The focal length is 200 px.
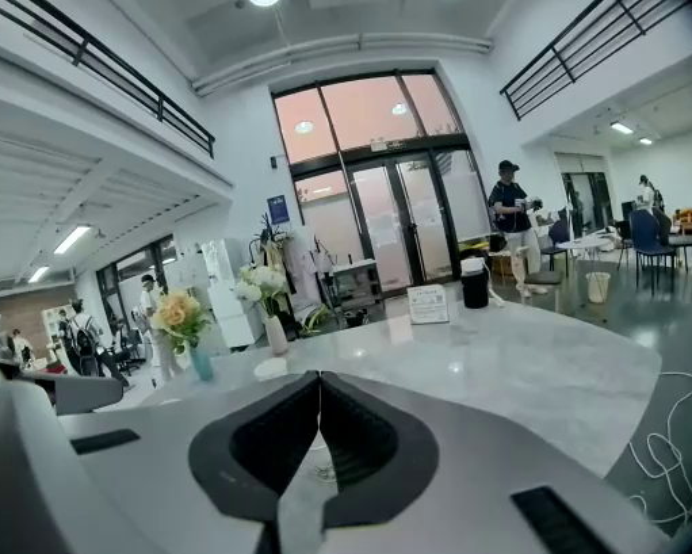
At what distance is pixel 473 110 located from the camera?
10.155 feet

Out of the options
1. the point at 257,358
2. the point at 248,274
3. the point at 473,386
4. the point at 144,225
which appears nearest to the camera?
the point at 473,386

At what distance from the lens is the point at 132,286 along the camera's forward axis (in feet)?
10.550

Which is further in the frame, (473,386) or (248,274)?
(248,274)

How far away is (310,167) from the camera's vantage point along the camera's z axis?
129.22 inches

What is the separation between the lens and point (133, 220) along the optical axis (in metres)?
2.517

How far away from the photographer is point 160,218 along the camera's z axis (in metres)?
2.892

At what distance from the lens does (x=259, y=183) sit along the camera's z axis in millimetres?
3051

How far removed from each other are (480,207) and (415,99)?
2.560 metres

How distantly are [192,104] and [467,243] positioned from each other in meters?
5.666

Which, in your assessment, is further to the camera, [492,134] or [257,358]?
[492,134]

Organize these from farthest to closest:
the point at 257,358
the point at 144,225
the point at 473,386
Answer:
the point at 144,225, the point at 257,358, the point at 473,386

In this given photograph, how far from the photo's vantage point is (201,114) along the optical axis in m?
2.623

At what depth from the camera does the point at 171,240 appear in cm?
322.7

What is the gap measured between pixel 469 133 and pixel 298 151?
3.371 metres

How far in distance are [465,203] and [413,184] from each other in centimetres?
108.9

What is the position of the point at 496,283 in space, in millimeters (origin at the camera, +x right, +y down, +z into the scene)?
(2368, 111, 2901)

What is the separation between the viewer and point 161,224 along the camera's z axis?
2.920 m

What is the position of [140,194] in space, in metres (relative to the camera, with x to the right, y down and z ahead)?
(-2.949, -1.215, 1.975)

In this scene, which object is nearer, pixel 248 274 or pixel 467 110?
pixel 248 274

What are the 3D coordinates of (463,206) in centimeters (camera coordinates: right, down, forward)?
(226.3, -131.7, 356.9)

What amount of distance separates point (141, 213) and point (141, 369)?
10.092 ft

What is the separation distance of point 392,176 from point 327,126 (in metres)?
1.545
